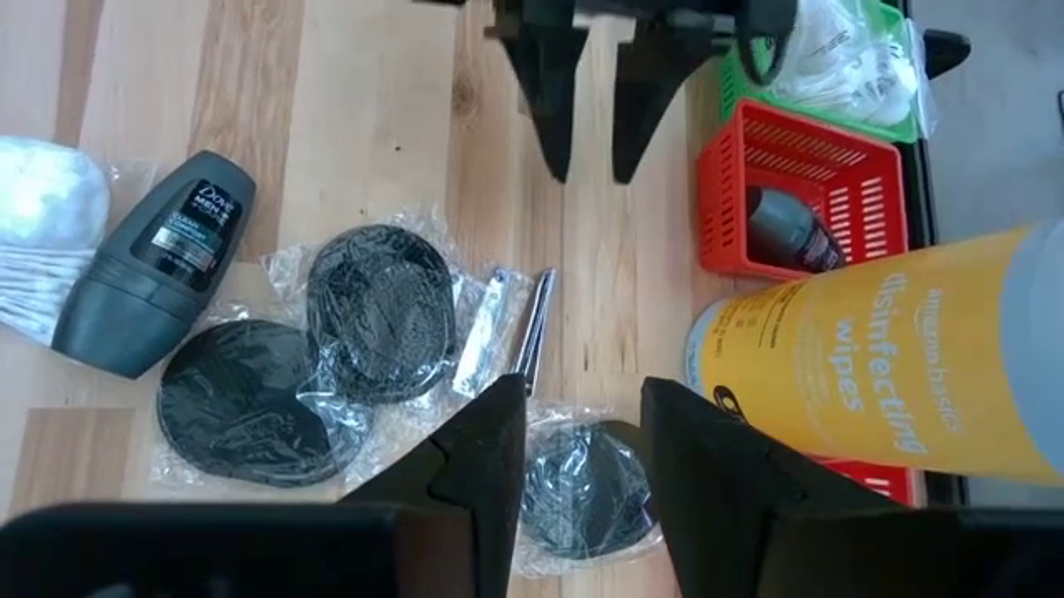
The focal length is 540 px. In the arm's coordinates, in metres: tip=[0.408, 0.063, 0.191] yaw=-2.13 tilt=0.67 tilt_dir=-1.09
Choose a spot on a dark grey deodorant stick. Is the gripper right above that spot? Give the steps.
Dark grey deodorant stick: pixel (158, 256)
Spot straight below the gripper: (416, 408)
Error right in the picture ≈ -0.117 m
Error up in the picture ≈ 0.061 m
Picture right, in the arm's axes = (cos(yaw), sin(yaw)) = (cos(-2.13), sin(-2.13)) = (-0.531, -0.848)
Picture up, in the arm's axes = (-sin(yaw), cos(yaw)) = (0.848, -0.531)
Move = error right · picture right + error up · picture up = -0.117 · (-0.531, -0.848) + 0.061 · (0.848, -0.531) = (0.114, 0.067) m
New position = tip + move = (0.408, 0.063) + (0.114, 0.067) = (0.522, 0.130) m
Length of the move = √(0.114² + 0.067²) = 0.132 m
Lined up (within 0.02 m)? 0.132 ≥ 0.02, so no
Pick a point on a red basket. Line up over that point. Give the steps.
Red basket: pixel (798, 206)
Spot straight below the gripper: (416, 408)
Error right in the picture ≈ 0.245 m
Error up in the picture ≈ 0.137 m
Picture right, in the arm's axes = (cos(yaw), sin(yaw)) = (cos(-2.13), sin(-2.13)) = (-0.531, -0.848)
Picture up, in the arm's axes = (-sin(yaw), cos(yaw)) = (0.848, -0.531)
Move = error right · picture right + error up · picture up = 0.245 · (-0.531, -0.848) + 0.137 · (0.848, -0.531) = (-0.014, -0.281) m
New position = tip + move = (0.408, 0.063) + (-0.014, -0.281) = (0.394, -0.218) m
Length of the move = √((-0.014)² + (-0.281)²) = 0.281 m
Lined up to begin with (within 0.02 m)? 0.281 ≥ 0.02, so no
